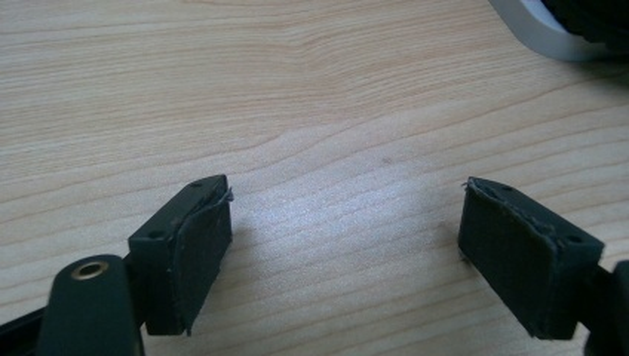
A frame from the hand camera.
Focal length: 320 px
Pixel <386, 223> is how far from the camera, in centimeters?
Maybe 14.7 centimeters.
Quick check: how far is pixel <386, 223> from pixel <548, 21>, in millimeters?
I get 155 millimeters.
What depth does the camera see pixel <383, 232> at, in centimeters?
Approximately 14.5 centimeters.
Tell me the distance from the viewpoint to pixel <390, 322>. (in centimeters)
It's roughly 12.8 centimeters from the lens.
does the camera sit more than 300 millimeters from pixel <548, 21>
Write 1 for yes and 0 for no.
0
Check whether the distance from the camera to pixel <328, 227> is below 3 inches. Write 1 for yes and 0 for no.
0
